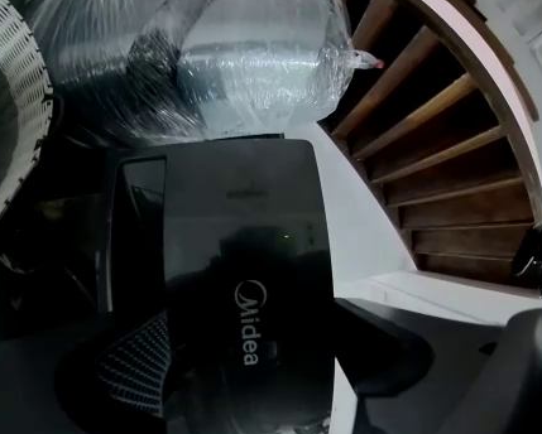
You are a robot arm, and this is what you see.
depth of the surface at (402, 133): 1.105 meters
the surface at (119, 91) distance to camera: 0.287 meters
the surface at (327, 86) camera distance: 0.409 meters
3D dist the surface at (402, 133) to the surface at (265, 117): 1.119 meters
